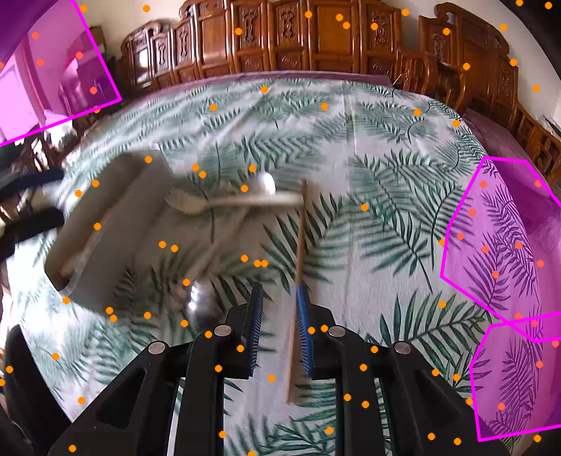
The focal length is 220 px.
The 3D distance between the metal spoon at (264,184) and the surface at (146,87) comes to 179 cm.
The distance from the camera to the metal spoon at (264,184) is 21 cm.
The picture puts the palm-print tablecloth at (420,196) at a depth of 21 cm.
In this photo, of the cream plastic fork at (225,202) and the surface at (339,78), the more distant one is the surface at (339,78).
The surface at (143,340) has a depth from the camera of 15 cm.
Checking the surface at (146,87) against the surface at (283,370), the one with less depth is the surface at (283,370).
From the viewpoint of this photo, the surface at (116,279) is 18 cm away.
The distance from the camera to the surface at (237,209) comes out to 22 cm.
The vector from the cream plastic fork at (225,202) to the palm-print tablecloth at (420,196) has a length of 22 cm.
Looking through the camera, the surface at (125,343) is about 15 cm away.
